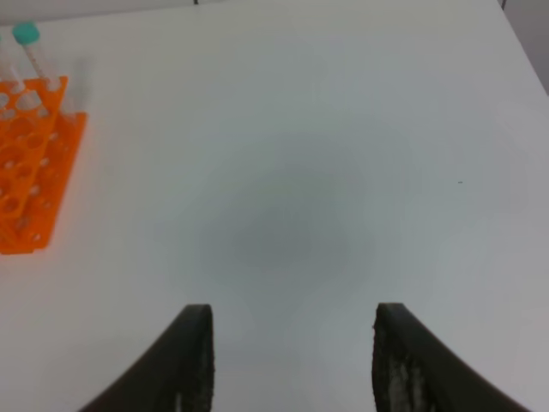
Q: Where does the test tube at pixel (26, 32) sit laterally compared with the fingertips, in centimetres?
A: 20.5 cm left
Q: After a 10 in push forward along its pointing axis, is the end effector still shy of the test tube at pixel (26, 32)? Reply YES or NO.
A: YES
